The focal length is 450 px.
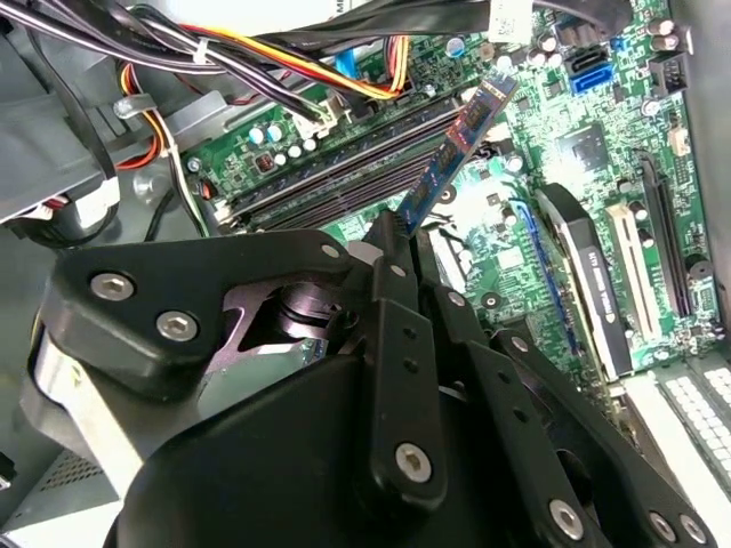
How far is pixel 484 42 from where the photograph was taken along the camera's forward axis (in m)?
0.21

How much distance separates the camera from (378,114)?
0.752ft

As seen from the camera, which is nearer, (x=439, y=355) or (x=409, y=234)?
(x=439, y=355)

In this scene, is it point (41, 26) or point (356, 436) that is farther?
point (41, 26)

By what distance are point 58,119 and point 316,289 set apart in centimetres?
14.4

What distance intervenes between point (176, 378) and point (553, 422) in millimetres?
85

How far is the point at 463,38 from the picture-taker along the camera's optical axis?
8.20 inches

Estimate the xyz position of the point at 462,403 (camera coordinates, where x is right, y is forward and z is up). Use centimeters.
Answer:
(2.0, 9.4, -2.8)

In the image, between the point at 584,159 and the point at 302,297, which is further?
the point at 584,159

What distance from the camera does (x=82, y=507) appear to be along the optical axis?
179 mm

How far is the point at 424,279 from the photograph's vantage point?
0.14 metres

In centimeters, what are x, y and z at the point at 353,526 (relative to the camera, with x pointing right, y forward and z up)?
(-0.1, 6.0, -3.4)

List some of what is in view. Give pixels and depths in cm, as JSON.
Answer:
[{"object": "ram", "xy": [457, 142], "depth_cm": 15.7}]

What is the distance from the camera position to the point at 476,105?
5.96 inches

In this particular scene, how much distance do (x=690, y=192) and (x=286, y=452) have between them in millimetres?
254

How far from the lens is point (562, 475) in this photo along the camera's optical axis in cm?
7.6

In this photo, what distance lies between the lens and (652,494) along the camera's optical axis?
0.280ft

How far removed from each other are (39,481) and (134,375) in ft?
0.66
